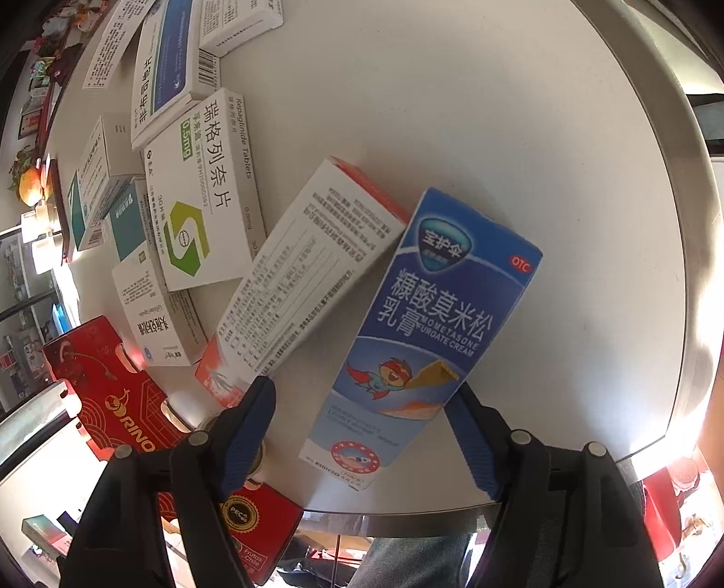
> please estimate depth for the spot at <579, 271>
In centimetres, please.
8.6
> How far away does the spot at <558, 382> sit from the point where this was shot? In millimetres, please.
103
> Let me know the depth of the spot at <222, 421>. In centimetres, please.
8.3
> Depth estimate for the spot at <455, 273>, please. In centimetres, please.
7.9
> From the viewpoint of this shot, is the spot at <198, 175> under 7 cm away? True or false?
False.
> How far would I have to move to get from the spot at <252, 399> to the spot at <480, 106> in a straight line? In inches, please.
5.3
